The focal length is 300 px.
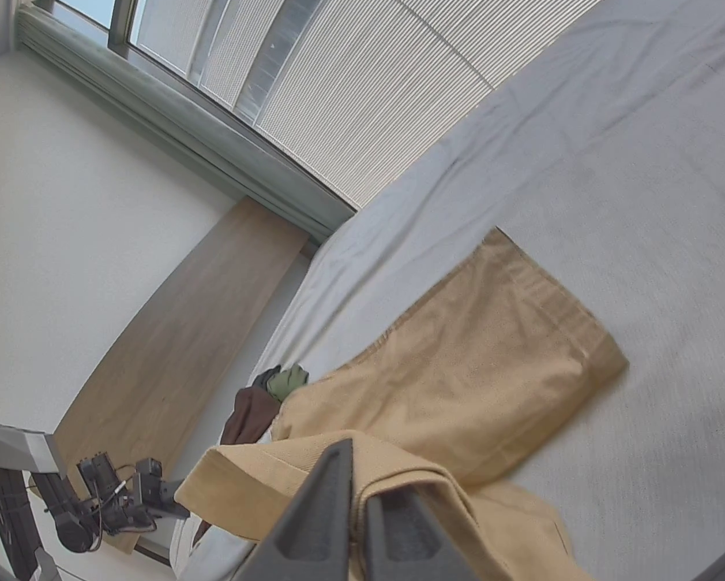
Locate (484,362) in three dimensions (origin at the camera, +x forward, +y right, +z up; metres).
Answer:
(0.246, 0.107, -0.062)

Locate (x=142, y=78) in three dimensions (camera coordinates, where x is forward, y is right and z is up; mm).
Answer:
(991, -1014, 980)

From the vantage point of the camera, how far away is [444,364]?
287 millimetres

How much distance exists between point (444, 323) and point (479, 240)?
0.449 ft

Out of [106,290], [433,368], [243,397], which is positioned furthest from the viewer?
[106,290]

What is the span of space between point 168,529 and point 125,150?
1.666 meters

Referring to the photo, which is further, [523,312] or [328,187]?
[328,187]

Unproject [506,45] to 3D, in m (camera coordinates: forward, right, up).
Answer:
(0.793, 0.507, 0.844)

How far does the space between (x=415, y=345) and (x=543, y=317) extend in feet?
0.517

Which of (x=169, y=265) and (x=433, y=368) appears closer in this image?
(x=433, y=368)

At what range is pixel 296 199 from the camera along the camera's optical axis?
1340 millimetres

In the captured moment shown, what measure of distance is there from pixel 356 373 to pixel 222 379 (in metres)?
0.786

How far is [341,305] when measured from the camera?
0.694 meters

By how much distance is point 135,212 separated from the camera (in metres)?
1.088

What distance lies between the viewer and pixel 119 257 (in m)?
0.982

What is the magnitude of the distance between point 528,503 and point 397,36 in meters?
1.280

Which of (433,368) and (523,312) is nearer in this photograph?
(523,312)

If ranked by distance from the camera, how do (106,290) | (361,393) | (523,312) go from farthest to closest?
1. (106,290)
2. (361,393)
3. (523,312)

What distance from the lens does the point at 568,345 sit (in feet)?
0.613

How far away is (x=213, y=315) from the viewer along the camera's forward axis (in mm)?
1077

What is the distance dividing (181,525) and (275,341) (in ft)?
2.180

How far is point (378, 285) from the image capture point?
596mm

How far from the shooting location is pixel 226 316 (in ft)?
3.626
